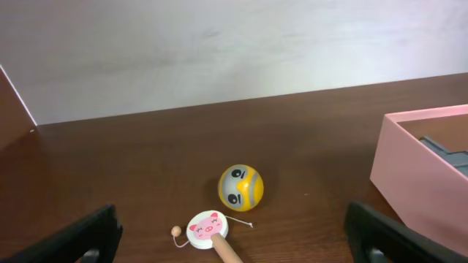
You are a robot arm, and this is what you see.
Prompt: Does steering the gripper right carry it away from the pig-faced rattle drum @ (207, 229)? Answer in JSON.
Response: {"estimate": true}

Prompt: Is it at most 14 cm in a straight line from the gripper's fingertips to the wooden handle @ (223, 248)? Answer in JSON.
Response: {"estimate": false}

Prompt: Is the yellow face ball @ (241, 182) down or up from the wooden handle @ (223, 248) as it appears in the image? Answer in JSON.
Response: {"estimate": "up"}

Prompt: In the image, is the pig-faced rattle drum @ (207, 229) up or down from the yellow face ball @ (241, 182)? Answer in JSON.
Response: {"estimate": "down"}

